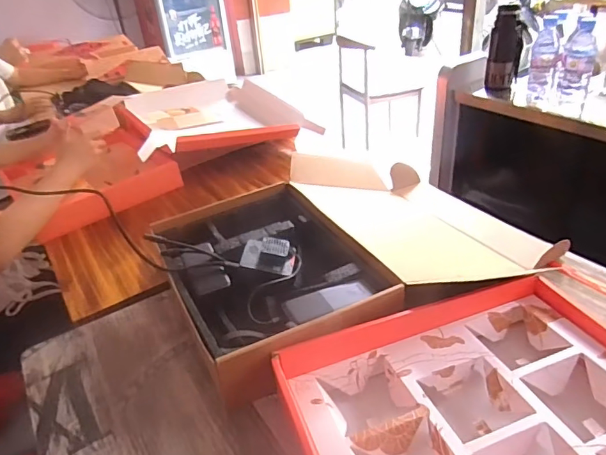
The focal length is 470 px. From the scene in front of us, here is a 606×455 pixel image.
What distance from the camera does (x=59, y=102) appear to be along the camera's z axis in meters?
1.663

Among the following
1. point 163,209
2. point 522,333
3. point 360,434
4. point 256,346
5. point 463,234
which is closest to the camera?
point 360,434

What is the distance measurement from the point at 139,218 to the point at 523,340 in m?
0.765

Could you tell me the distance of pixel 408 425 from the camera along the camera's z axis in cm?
48.6

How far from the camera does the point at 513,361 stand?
58.3cm

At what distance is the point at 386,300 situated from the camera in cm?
59.9

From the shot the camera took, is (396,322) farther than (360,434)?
Yes

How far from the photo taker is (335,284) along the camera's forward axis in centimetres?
66.5

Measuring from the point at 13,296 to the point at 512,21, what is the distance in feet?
4.472

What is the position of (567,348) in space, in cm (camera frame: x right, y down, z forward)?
(30.1, 13.8, 54.0)

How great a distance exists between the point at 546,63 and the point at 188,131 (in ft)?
3.033

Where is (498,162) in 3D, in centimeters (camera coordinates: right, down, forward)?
(82.5, -27.4, 200.1)

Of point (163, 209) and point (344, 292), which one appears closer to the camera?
point (344, 292)

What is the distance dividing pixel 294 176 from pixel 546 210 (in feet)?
4.380

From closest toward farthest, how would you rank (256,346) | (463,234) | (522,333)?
(256,346)
(522,333)
(463,234)

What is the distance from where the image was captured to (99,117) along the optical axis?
1.068m

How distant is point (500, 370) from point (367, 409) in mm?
156

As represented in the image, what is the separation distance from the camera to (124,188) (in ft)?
3.559

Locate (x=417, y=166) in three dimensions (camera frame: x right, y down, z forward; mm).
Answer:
(617, -328, 2547)

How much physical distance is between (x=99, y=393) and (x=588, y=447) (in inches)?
21.89

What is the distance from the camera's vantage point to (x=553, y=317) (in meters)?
0.595

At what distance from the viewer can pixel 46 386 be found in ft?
2.073
